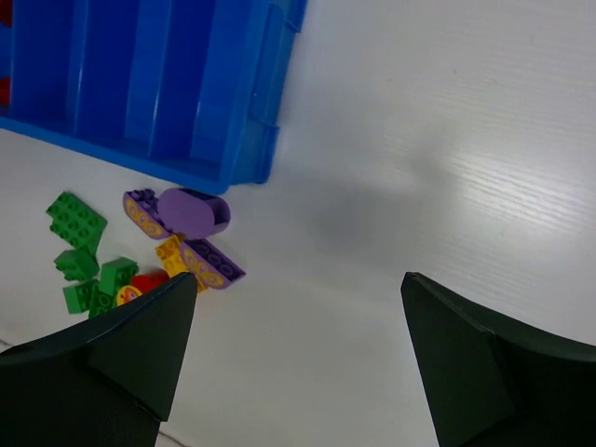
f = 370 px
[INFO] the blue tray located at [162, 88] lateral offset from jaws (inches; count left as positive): 4.4
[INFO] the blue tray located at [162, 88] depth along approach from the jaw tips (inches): 7.9
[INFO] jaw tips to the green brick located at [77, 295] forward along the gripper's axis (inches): 5.1
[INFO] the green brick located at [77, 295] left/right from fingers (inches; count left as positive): 9.8
